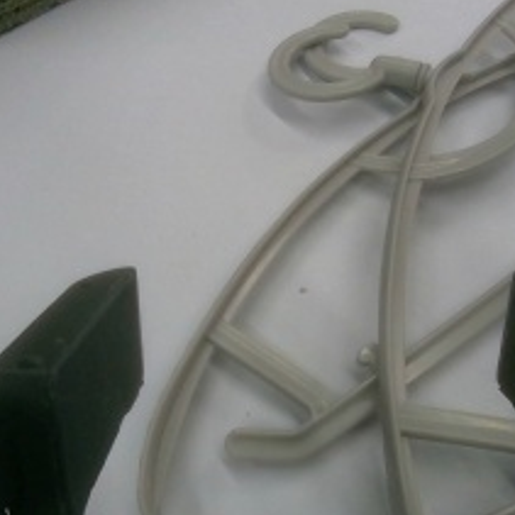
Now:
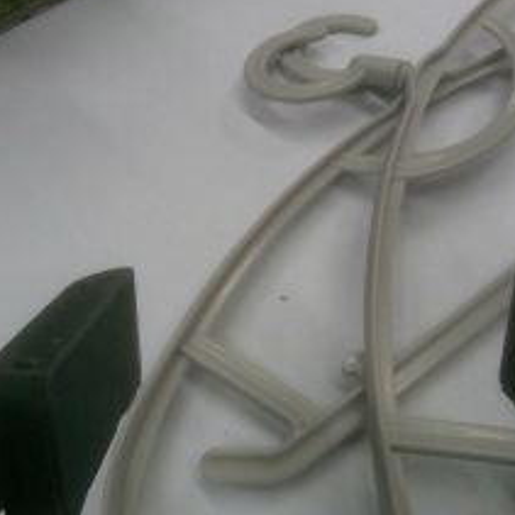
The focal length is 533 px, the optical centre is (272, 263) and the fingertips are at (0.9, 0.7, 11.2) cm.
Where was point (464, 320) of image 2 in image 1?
[474, 316]
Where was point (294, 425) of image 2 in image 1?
[311, 410]
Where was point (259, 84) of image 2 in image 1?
[283, 81]
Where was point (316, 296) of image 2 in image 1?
[333, 290]
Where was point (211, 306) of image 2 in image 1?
[235, 296]
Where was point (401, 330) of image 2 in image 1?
[413, 324]
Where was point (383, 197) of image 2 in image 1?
[400, 197]
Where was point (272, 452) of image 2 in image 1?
[290, 434]
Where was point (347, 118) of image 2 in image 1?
[368, 116]
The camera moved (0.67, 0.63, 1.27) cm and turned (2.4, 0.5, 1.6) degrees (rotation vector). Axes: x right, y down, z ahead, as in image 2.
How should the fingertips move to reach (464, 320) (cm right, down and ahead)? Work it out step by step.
Match in image 1: (474, 316)
Lens distortion: small
Corrected for the turn = (474, 316) rotated by (-2.4, -0.5, -1.6) degrees = (471, 333)
Parallax in y = 333 - 320 = 13 px
Pixels from centre = 333 - 263 = 70 px
Depth = (focal length * move down - pixels from centre * move ahead) / parallax = (533 * 0.63 - 70 * 1.27) / 13 = (335.79 - 88.9) / 13 = 246.89 / 13 = 19.0 cm
Right of the camera = (x - centre x) * depth / focal length = (464 - 272) * 19.0 / 533 = 6.8 cm
Down from the camera = (y - centre y) * depth / focal length = (320 - 263) * 19.0 / 533 = 2.0 cm
From the fingertips = (right, down, depth) - fingertips = (6.8, 2.0, 19.0) - (0.9, 0.7, 11.2) = (5.9, 1.3, 7.8) cm
Would the fingertips close on that exact spot? no
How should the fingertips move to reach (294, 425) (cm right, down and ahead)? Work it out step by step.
Match in image 1: (311, 410)
Lens distortion: small
Corrected for the turn = (311, 410) rotated by (-2.4, -0.5, -1.6) degrees = (311, 433)
Parallax in x = 311 - 294 = 17 px
Pixels from centre = 311 - 272 = 39 px
Depth = (focal length * move right - pixels from centre * move ahead) / parallax = (533 * 0.67 - 39 * 1.27) / 17 = (357.11 - 49.53) / 17 = 307.58 / 17 = 18.1 cm
Right of the camera = (x - centre x) * depth / focal length = (294 - 272) * 18.1 / 533 = 0.7 cm
Down from the camera = (y - centre y) * depth / focal length = (425 - 263) * 18.1 / 533 = 5.5 cm
From the fingertips = (right, down, depth) - fingertips = (0.7, 5.5, 18.1) - (0.9, 0.7, 11.2) = (-0.2, 4.8, 6.9) cm
Would the fingertips close on that exact spot? no
